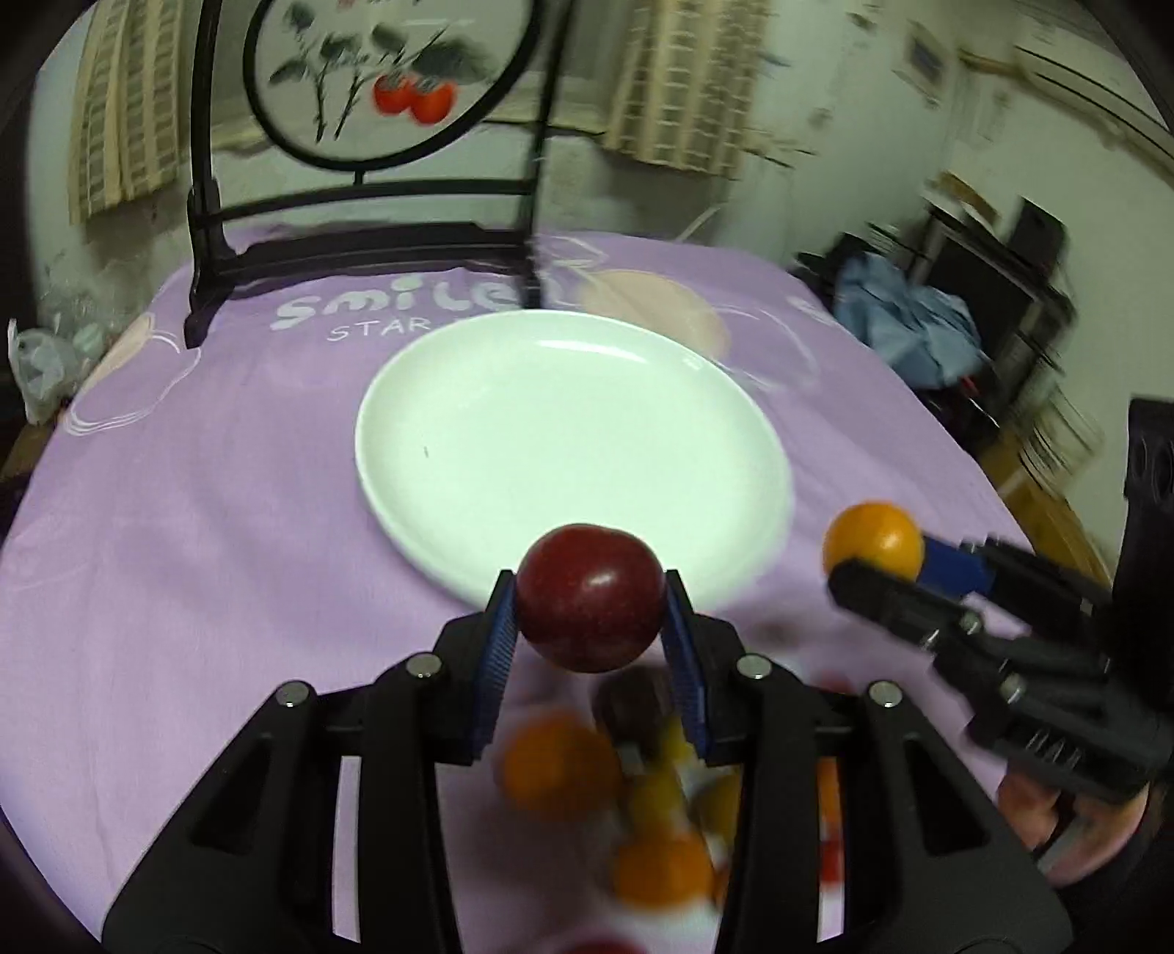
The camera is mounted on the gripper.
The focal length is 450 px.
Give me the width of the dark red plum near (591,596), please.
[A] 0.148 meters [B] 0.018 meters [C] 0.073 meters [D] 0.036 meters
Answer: D
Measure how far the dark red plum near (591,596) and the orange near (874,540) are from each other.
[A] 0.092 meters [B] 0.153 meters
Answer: A
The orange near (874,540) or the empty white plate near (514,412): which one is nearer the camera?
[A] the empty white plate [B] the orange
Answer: B
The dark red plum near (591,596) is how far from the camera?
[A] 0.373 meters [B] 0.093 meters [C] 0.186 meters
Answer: B
